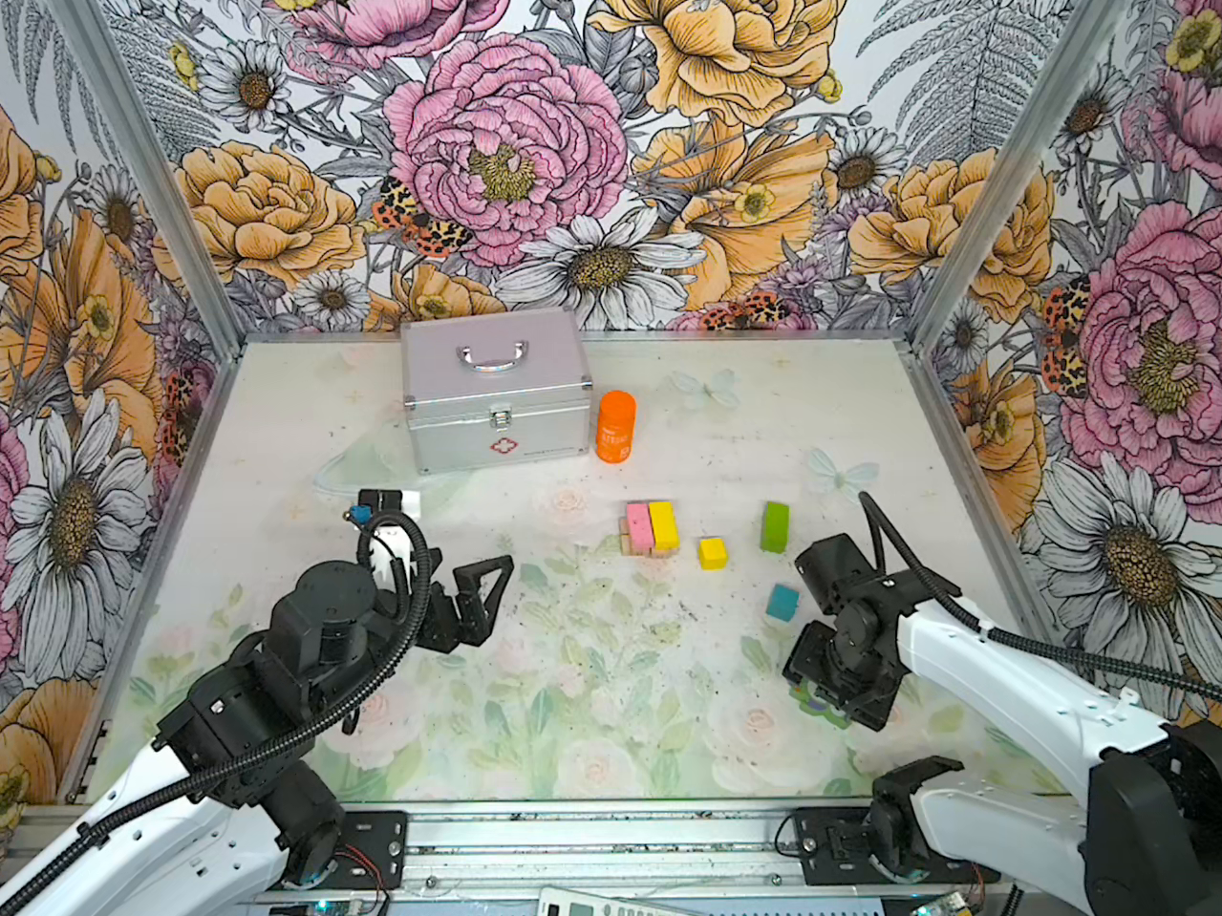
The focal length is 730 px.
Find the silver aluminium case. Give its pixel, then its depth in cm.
(492, 390), 98.0 cm
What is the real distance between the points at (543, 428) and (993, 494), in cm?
69.2
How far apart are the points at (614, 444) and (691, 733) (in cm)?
38.5
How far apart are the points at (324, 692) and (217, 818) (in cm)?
10.0
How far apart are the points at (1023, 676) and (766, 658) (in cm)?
39.8
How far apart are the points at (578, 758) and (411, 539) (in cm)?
43.0
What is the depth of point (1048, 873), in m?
0.512
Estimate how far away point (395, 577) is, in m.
0.668
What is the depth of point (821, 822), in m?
0.767
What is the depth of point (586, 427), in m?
1.031
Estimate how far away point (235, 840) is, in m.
0.619
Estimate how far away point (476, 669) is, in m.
0.880
